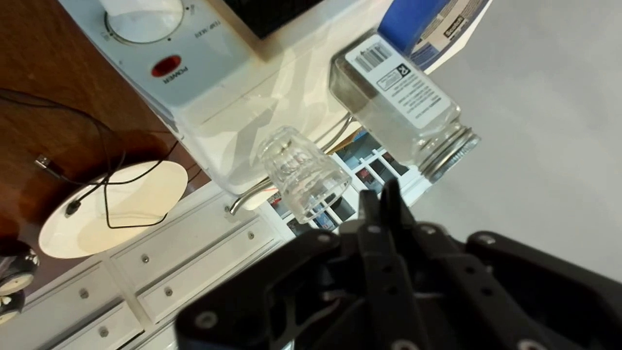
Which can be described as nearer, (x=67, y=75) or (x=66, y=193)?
(x=67, y=75)

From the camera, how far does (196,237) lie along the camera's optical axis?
1.61 meters

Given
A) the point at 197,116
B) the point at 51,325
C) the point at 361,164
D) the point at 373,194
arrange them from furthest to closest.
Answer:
1. the point at 361,164
2. the point at 51,325
3. the point at 197,116
4. the point at 373,194

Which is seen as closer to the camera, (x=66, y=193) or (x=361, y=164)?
(x=66, y=193)

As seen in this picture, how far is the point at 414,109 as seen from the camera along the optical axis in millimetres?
222

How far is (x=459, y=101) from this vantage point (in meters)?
1.89

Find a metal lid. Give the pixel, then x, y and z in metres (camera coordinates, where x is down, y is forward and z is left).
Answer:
(450, 153), at (-0.014, 0.219, -0.084)

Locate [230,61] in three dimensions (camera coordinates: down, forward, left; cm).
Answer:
(-6.0, 18.7, 4.4)

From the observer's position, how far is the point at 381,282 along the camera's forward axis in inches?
3.62

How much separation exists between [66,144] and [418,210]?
2.32 m

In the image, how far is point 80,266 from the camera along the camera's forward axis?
142.6 cm

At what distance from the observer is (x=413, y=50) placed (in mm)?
257

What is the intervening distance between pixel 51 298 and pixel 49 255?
3.404 ft

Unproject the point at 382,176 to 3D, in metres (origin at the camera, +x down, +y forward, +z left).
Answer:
(0.003, 2.162, -0.417)

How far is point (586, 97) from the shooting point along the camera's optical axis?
1.47 meters

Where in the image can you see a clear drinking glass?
(306,172)

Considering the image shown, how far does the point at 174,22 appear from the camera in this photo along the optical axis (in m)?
0.19

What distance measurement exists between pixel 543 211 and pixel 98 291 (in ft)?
6.82

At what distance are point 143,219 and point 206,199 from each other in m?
1.12
